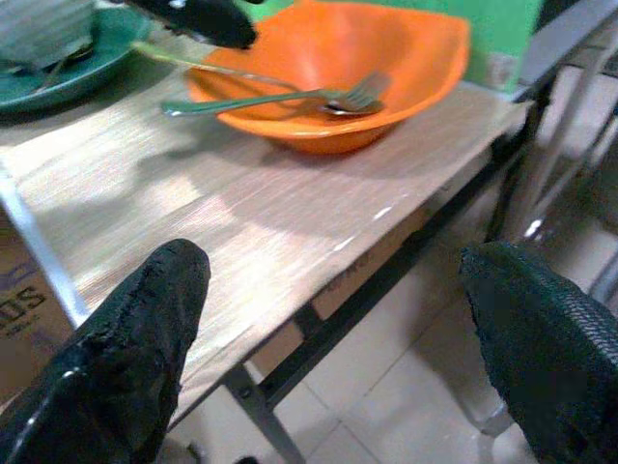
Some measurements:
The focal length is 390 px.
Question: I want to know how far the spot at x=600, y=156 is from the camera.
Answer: Close to 90.4 centimeters.

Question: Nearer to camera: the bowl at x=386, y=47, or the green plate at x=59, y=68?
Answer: The bowl, I think.

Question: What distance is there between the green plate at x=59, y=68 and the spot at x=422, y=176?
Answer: approx 42.1 centimeters

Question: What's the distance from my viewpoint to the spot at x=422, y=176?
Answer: Approximately 26.7 centimeters.

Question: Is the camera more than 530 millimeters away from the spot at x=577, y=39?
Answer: no

